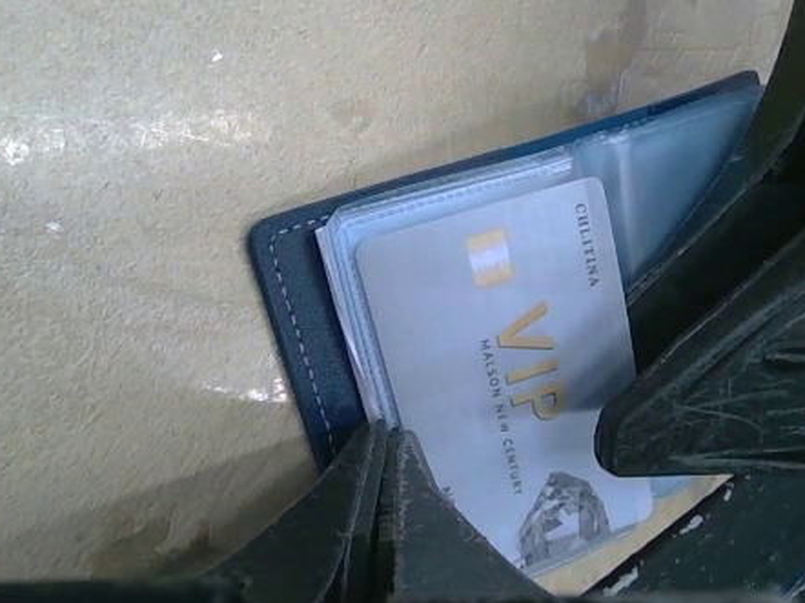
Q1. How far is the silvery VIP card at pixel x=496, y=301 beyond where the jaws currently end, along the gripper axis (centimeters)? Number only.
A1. 2.0

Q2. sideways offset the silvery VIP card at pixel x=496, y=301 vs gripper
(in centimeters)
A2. right by 2.3

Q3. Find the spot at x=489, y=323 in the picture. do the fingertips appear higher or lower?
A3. lower

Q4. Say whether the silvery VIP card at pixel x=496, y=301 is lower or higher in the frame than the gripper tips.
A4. higher

